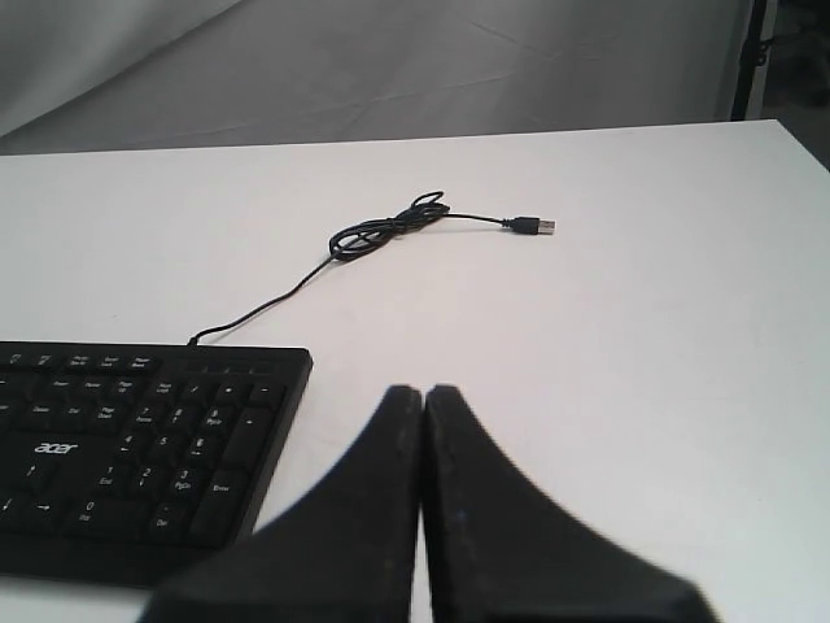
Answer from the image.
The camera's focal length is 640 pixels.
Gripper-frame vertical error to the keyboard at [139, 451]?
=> Down: 115 millimetres.
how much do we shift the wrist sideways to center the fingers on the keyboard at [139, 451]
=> Left: 136 millimetres.
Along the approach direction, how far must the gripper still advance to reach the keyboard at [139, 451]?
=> About 173 millimetres.
